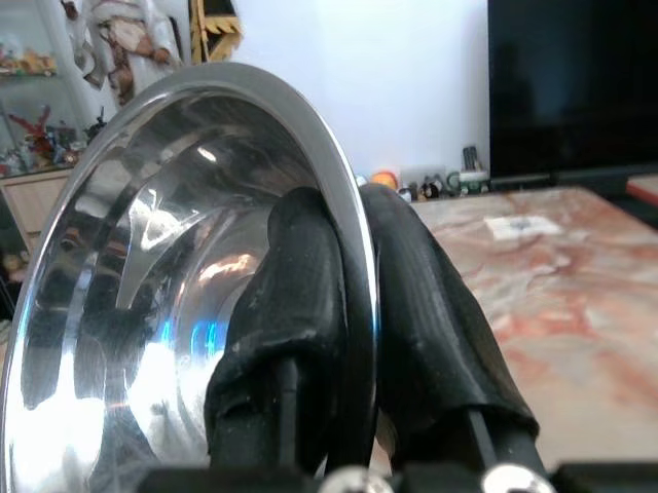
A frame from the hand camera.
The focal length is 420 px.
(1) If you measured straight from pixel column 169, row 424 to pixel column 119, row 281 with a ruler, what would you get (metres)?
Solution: 0.058
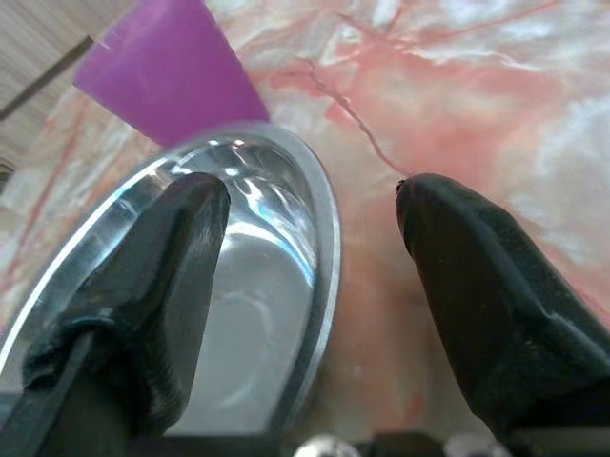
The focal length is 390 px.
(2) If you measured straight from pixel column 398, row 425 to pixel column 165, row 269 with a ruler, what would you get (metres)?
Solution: 0.078
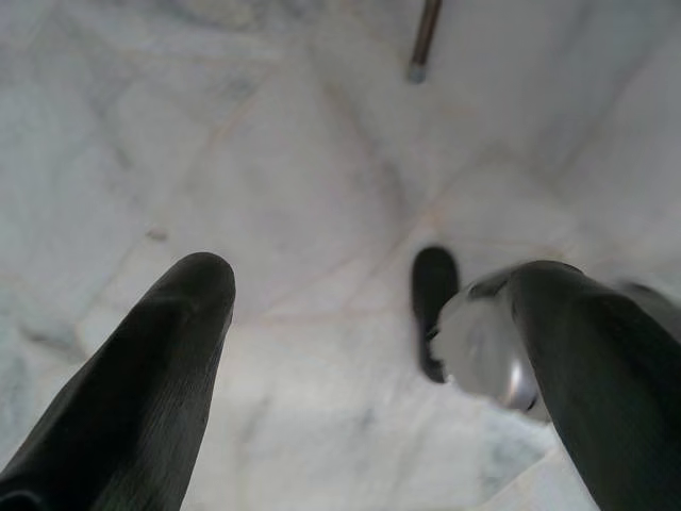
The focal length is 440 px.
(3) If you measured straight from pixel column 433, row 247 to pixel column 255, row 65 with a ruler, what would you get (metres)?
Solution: 0.356
